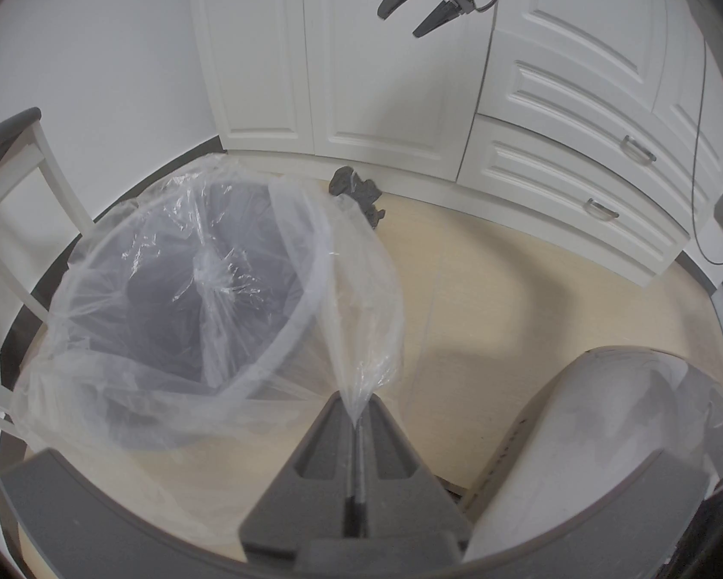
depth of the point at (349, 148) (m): 0.526
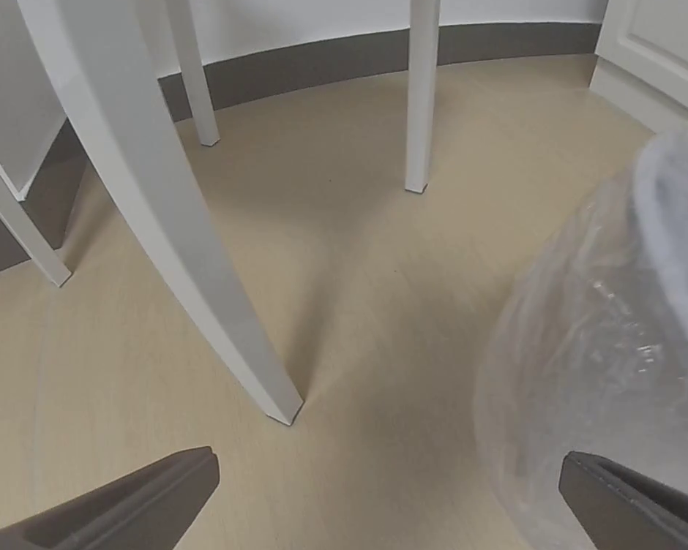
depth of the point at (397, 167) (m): 0.539
